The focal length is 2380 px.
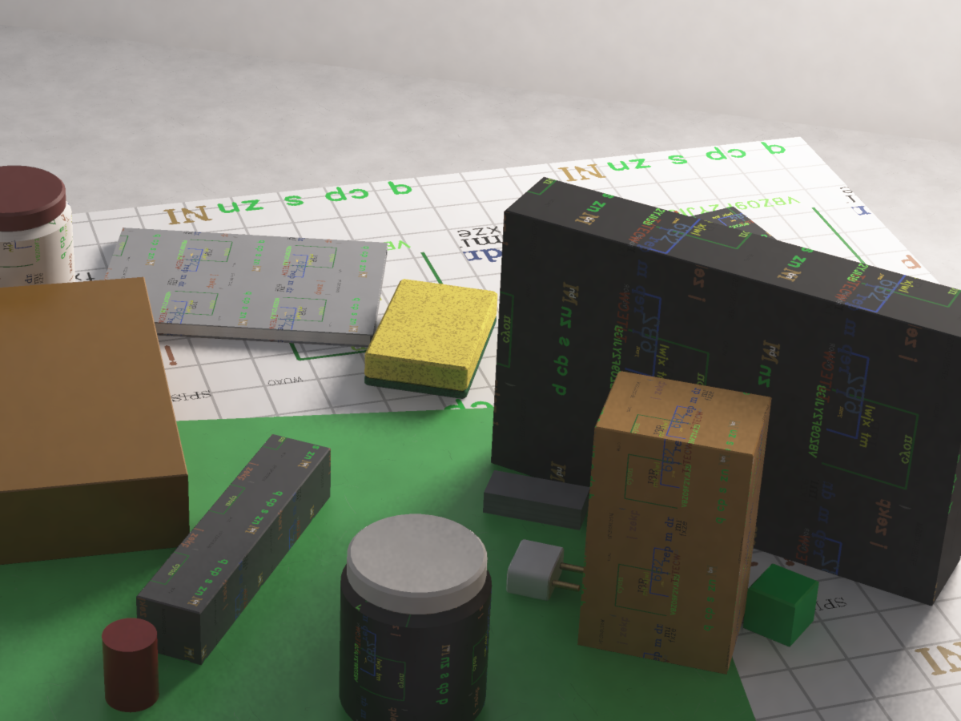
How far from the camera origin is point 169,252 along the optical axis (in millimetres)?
1799

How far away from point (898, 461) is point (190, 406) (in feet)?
1.622

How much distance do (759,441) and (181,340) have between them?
0.522 metres

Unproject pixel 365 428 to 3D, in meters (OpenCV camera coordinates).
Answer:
(-0.078, 0.046, 1.622)

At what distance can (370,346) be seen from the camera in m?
1.665

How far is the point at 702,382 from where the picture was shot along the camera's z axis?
1480 millimetres

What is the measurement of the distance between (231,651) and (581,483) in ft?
0.911

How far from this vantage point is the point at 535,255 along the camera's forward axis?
1.497m

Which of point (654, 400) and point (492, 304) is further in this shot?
point (492, 304)

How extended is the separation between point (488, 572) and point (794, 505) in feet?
0.801

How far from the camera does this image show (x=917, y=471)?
1.435 meters

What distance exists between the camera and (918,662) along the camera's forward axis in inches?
56.25

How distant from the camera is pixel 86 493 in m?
1.459

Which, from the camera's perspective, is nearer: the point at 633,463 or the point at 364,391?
the point at 633,463

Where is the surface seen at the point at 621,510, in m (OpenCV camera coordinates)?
(0.081, 0.086, 1.370)

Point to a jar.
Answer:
[414,622]

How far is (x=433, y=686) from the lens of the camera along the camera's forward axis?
1.320 meters

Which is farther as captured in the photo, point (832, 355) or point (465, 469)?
point (465, 469)
